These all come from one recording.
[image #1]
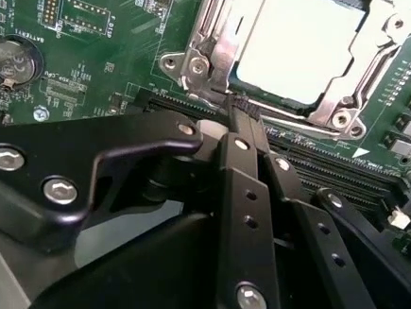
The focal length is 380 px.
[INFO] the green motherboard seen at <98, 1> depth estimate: 154 mm
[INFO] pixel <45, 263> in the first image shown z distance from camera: 71 mm
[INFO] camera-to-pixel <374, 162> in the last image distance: 188 mm
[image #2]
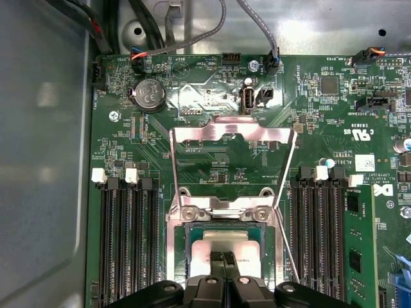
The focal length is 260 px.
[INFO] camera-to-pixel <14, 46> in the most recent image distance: 108 mm
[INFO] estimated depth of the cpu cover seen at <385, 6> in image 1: 143 mm
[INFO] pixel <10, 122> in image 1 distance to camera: 187 mm
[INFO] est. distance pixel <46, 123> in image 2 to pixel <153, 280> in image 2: 113 mm
